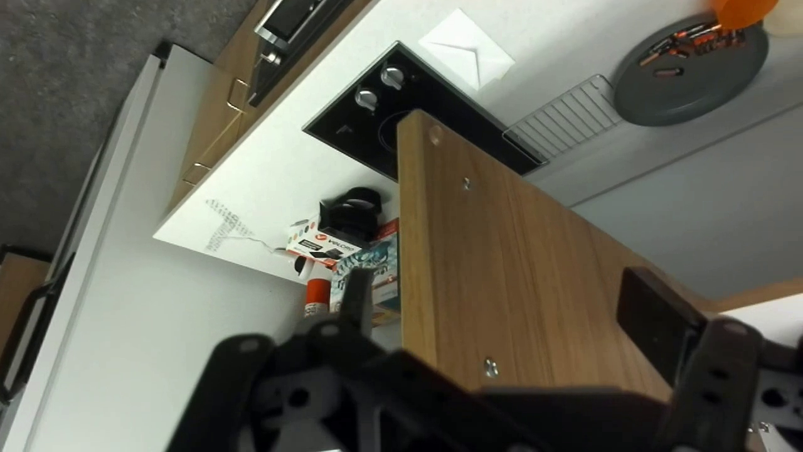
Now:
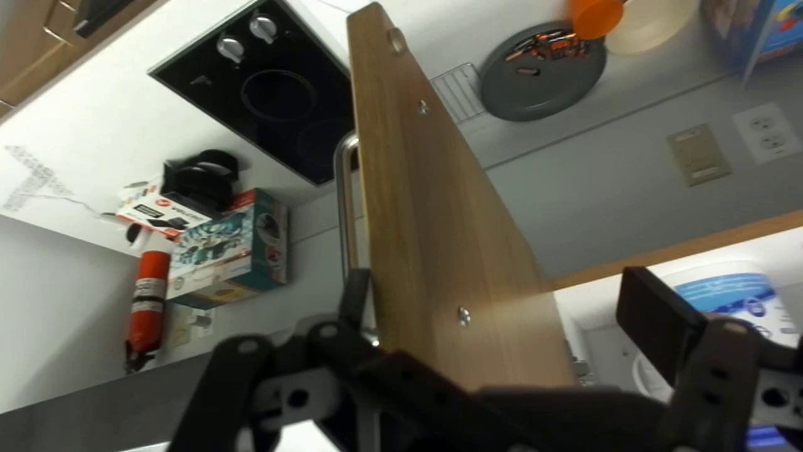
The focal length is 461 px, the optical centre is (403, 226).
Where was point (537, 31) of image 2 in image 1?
[674, 29]
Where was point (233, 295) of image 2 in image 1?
[384, 318]
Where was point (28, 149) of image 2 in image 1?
[221, 201]
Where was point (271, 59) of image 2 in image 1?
[403, 97]
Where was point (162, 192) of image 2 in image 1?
[319, 228]
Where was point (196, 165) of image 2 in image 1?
[345, 202]
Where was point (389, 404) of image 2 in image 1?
on the gripper
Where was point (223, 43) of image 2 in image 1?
[360, 95]
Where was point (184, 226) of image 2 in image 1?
[339, 256]
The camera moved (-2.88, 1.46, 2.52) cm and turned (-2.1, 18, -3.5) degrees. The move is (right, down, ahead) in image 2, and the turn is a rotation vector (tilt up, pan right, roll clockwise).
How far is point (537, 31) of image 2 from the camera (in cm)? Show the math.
Match in image 1: (674, 29)
Lens distortion: small
With the camera's turn undone = (674, 29) rotated by (2.1, -18, 3.5) degrees = (517, 45)
Disparity in x = 517 - 537 = -20 px
Pixels from centre = 517 - 403 = 114 px
Depth = (focal length * move right - pixels from centre * move ahead) / disparity = (461 * (-2.88) - 114 * 2.52) / (-20) = (-1327.68 - 287.28) / (-20) = -1614.96 / (-20) = 80.7 cm
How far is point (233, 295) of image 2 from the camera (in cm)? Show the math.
Match in image 1: (384, 318)
Lens distortion: small
With the camera's turn undone = (384, 318) rotated by (2.1, -18, 3.5) degrees = (227, 300)
Disparity in x = 227 - 233 = -6 px, too small to triangulate
Depth: about 116.6 cm
